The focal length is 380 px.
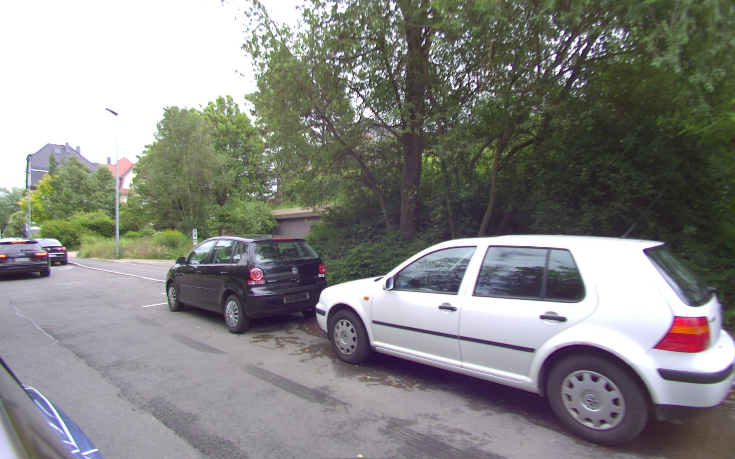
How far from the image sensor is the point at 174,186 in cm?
2341

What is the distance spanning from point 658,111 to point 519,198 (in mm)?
2630

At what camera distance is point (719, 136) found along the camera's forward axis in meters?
5.37

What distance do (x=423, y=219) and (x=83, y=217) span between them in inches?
1697

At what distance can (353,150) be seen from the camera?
10.3 metres

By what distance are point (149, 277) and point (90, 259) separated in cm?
1230

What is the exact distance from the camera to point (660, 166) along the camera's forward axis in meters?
5.38

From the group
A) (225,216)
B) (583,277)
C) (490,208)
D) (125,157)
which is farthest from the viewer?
(125,157)

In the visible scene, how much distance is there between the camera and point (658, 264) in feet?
8.49

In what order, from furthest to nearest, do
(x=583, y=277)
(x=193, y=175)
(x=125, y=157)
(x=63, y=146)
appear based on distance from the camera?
(x=125, y=157)
(x=63, y=146)
(x=193, y=175)
(x=583, y=277)

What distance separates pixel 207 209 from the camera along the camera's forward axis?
81.1ft

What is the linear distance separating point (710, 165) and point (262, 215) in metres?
23.4

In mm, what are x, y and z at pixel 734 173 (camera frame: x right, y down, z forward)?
(5639, -805, 5773)

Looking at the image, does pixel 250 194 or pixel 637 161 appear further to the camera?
pixel 250 194

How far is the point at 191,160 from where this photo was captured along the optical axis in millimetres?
25566

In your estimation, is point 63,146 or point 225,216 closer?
point 225,216

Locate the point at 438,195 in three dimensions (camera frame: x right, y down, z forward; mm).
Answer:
(1613, -659, 7984)

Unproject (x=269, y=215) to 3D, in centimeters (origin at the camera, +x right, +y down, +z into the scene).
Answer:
(-652, -87, 2707)

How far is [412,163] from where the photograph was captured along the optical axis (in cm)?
1035

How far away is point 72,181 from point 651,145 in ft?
194

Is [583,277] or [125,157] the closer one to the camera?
[583,277]

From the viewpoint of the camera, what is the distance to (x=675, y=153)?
17.6ft

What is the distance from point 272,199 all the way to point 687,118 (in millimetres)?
28898
